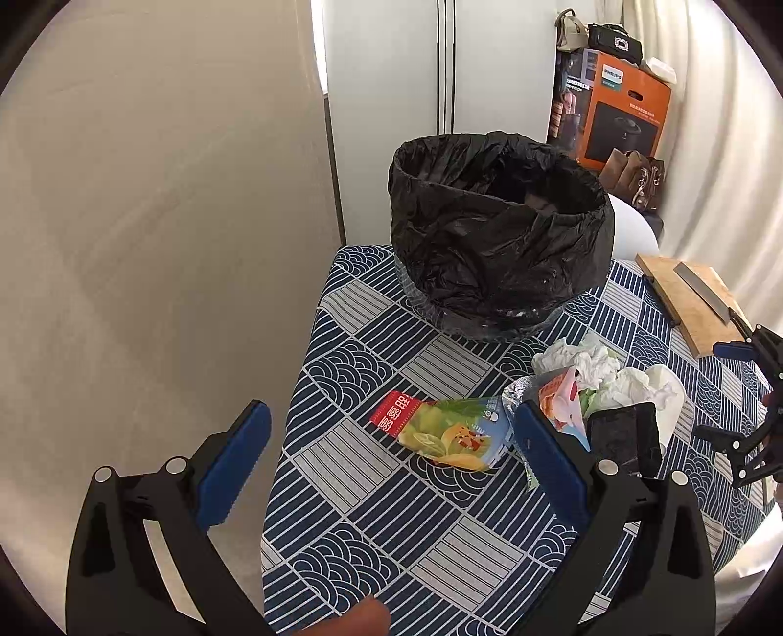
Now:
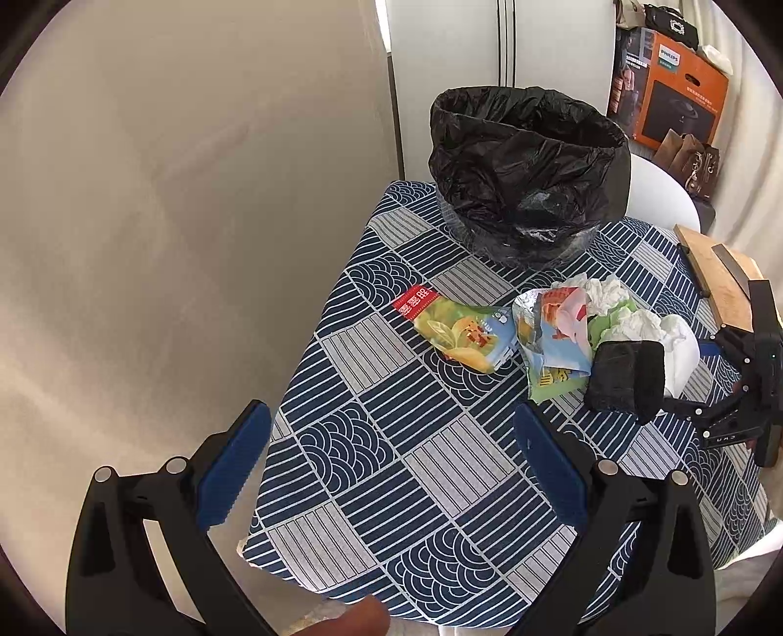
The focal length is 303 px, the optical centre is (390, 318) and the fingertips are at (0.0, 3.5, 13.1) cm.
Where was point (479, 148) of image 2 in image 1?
[459, 226]
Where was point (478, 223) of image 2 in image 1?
[455, 310]
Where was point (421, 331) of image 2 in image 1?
[406, 444]
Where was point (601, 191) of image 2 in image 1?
[589, 258]
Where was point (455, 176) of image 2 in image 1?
[428, 258]
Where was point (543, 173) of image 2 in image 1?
[533, 250]
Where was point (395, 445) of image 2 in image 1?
[398, 560]
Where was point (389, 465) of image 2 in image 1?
[396, 579]
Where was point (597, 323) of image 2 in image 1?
[588, 397]
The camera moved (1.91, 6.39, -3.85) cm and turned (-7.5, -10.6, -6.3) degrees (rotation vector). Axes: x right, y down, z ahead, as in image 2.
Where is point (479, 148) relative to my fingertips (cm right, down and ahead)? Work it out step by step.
Match in image 1: (459, 226)
Lens distortion: too large to triangulate
Estimated depth ≈ 23.0 cm
Right of the camera ≈ 8.0 cm
Down from the camera ≈ -15.1 cm
Offset = (right, down, depth) − fingertips = (8.0, -15.1, 23.0) − (0.0, 3.5, 13.1) = (8.0, -18.6, 9.9) cm
Between the fingers? no
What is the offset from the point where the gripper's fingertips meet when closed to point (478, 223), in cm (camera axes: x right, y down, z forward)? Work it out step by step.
Match in image 1: (455, 310)
Lens distortion: too large to triangulate
Estimated depth ≈ 28.4 cm
Right of the camera ≈ 8.8 cm
Down from the camera ≈ -9.5 cm
Offset = (right, down, depth) − fingertips = (8.8, -9.5, 28.4) − (0.0, 3.5, 13.1) = (8.8, -13.0, 15.3) cm
Between the fingers? no
